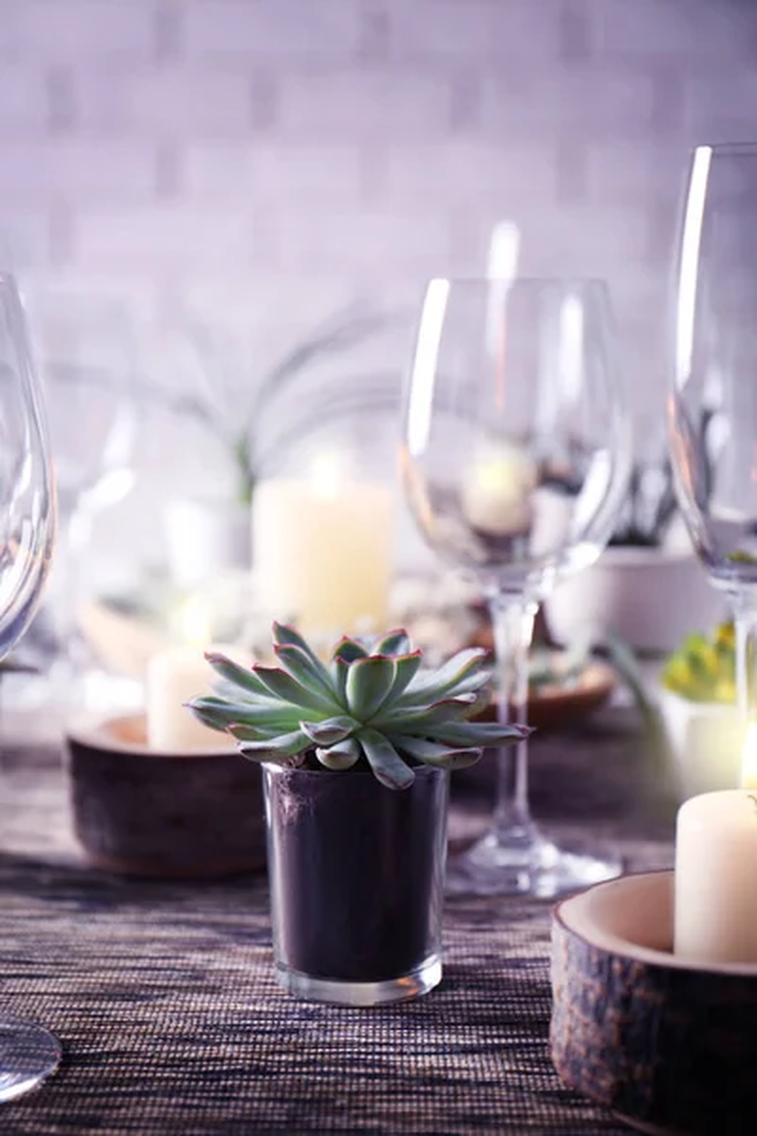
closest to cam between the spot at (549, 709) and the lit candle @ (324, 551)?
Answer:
spot at (549, 709)
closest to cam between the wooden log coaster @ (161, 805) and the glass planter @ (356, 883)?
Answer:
glass planter
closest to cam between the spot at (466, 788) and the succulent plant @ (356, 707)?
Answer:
succulent plant @ (356, 707)
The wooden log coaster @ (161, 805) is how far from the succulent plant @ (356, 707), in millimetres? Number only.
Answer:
142
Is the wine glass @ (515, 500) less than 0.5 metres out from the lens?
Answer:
nope
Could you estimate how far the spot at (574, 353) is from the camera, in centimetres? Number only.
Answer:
81.8
